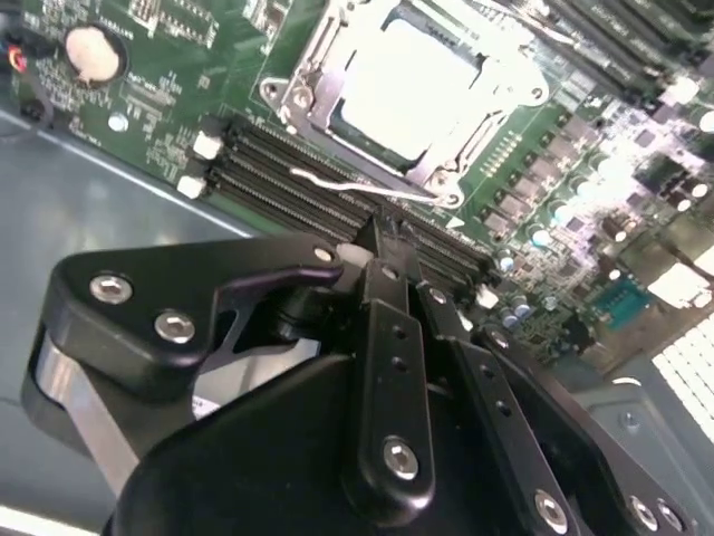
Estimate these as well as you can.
- For this image, determine the depth of the cpu cover near (336,84). Answer in centimetres.
- Looks like 17 cm.
- I'd like the distance from the camera to pixel (440,126). Answer in centimetres.
- 18 cm.
- I want to know how far pixel (328,80) is from the camera. Answer in centimetres.
- Its depth is about 17 cm.
- Looking at this photo, what's the depth of pixel (179,249) (centimetres)?
- It's 9 cm away.
- Say whether pixel (618,281) sits closer to the lens than pixel (245,271) does.
- no
- How do pixel (118,269) and pixel (692,506) compare, which is closer to the camera?
- Going with pixel (118,269).
- How much distance lies between the cpu cover near (336,84) and pixel (440,126), point to point (centimetres)?
- Around 5 cm.
